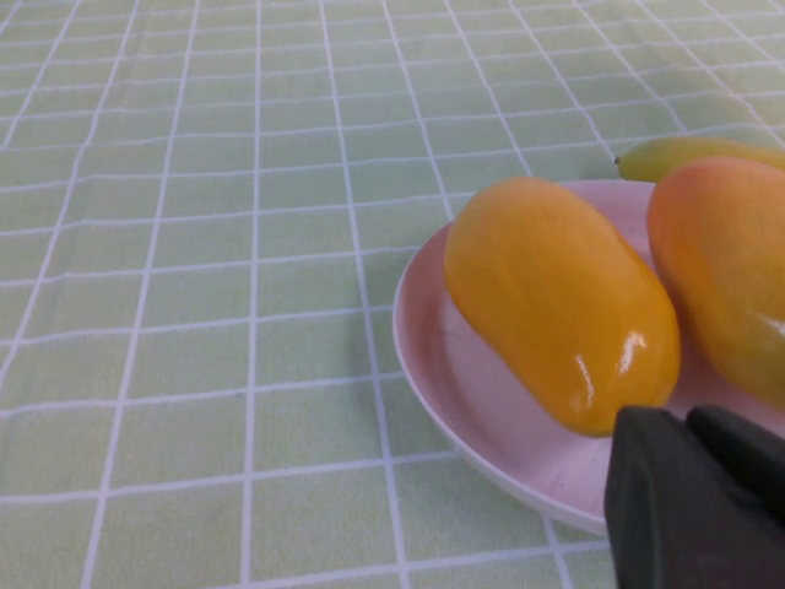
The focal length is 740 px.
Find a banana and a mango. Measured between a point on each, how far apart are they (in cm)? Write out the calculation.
Banana: pixel (650, 160), depth ≈ 35.1 cm
Mango: pixel (546, 281), depth ≈ 24.3 cm
Difference across the image ≈ 9.4 cm
Depth difference = 35.1 - 24.3 = 10.8 cm
Straight-line distance = sqrt(difference across the image^2 + depth difference^2) = sqrt(9.4^2 + 10.8^2) = 14.3 cm
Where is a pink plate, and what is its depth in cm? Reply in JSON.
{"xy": [548, 466], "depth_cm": 25.1}
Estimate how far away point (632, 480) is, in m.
0.10
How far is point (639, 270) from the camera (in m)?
0.25
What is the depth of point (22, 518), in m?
0.25
